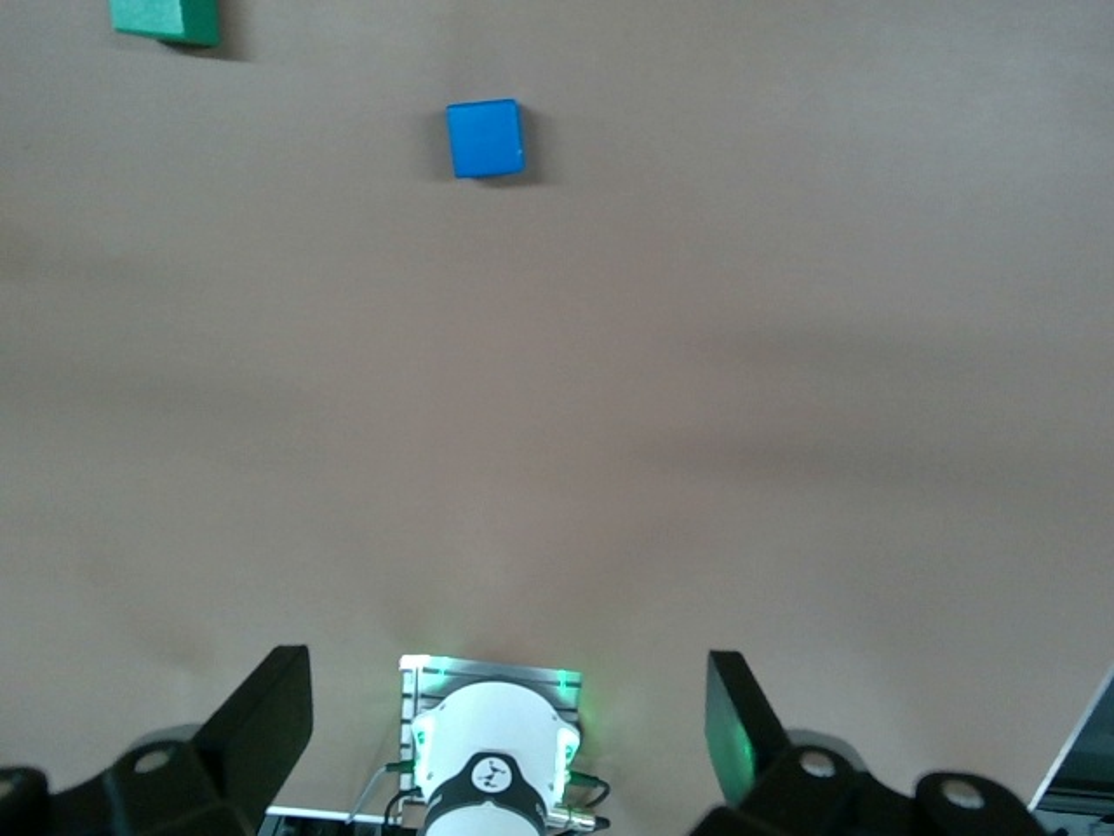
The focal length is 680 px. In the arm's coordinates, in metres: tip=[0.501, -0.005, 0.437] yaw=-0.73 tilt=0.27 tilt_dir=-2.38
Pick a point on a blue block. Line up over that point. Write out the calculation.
Blue block: pixel (484, 129)
Where the gripper would land: (552, 298)
Gap right in the image ≈ -0.046 m
Gap up in the image ≈ 0.132 m
Image right, in the arm's axes = (cos(yaw), sin(yaw)) = (cos(-0.73), sin(-0.73)) = (0.745, -0.667)
Image up, in the arm's axes = (-sin(yaw), cos(yaw)) = (0.667, 0.745)
Move = gap right × image right + gap up × image up = -0.046 × (0.745, -0.667) + 0.132 × (0.667, 0.745) = (0.054, 0.129) m
New position = tip + move = (0.501, -0.005) + (0.054, 0.129) = (0.555, 0.124) m
Length of the move = √(0.054² + 0.129²) = 0.140 m
Lined up already (within 0.02 m)? 0.140 ≥ 0.02, so no
